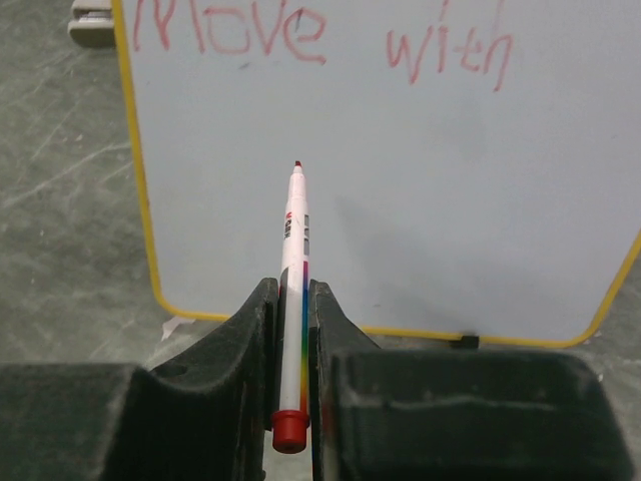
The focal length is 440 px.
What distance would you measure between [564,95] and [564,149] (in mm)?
34

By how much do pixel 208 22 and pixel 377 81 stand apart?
10.1 centimetres

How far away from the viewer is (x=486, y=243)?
30.7cm

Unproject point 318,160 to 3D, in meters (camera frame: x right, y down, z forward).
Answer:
(-0.001, -0.051, 0.279)

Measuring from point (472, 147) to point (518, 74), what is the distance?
48 millimetres

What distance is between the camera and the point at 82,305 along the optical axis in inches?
14.40

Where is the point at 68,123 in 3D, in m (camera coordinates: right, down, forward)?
(-0.252, -0.117, 0.427)

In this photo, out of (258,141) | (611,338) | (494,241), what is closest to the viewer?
(258,141)

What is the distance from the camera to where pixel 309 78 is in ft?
0.833

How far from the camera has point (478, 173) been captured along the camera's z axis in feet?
0.922

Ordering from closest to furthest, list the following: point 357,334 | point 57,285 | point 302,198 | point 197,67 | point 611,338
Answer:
point 357,334, point 302,198, point 197,67, point 57,285, point 611,338

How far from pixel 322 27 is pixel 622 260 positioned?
264 mm

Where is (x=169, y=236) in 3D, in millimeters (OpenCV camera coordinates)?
(-109, -3, 311)

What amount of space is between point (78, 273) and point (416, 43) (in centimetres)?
32.7

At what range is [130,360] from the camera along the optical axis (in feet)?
1.159

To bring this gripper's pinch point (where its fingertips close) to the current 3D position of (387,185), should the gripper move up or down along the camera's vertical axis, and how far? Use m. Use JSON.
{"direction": "up", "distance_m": 0.054}

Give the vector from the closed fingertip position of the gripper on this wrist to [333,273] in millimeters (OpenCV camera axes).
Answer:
(17, 6, 174)

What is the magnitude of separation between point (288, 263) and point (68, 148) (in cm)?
36.7

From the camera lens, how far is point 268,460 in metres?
0.336

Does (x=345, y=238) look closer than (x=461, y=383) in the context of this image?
No

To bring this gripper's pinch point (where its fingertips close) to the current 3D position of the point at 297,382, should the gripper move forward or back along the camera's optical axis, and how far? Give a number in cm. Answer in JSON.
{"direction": "back", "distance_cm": 3.3}

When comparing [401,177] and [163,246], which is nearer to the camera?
[401,177]

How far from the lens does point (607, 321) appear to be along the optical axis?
40.2 centimetres

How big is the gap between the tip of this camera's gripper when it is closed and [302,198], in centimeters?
5.0

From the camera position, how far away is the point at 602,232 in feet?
0.990

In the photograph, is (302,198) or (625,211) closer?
(302,198)

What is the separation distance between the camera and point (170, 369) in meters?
0.079
